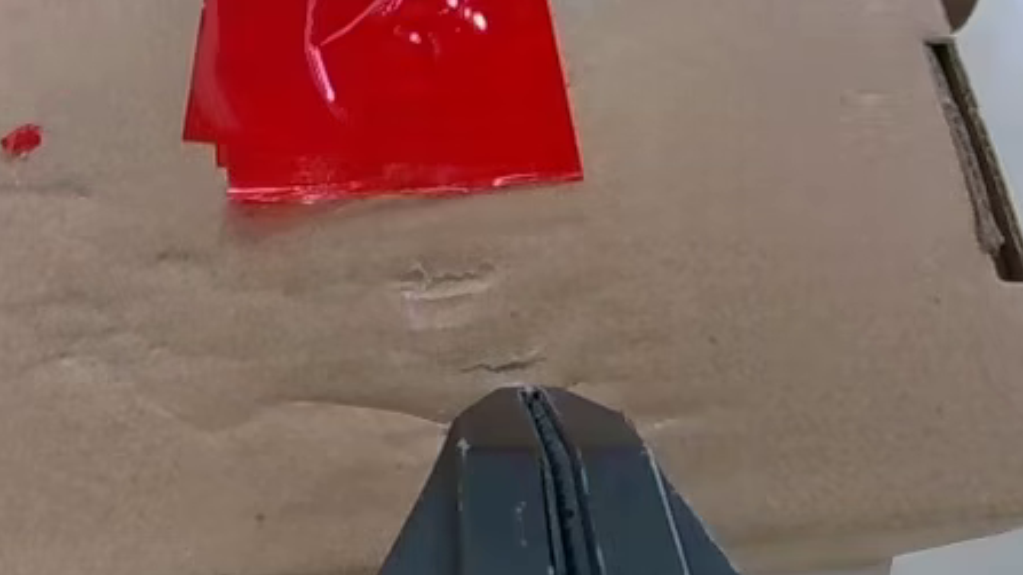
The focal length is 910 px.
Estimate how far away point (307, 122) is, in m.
0.116
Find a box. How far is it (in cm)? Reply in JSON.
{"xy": [124, 402], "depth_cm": 10.8}
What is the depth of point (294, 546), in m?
0.099
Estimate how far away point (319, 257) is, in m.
0.111
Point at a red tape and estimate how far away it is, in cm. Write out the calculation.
Location: (378, 60)
Endpoints: (192, 85), (556, 44)
Size in the image = sqrt((556 - 192)**2 + (85 - 44)**2) = 366 px
Real size ~ 4.9 cm
Depth = focal length * real size / size in the image = 910 * 4.9 / 366 = 12.2 cm
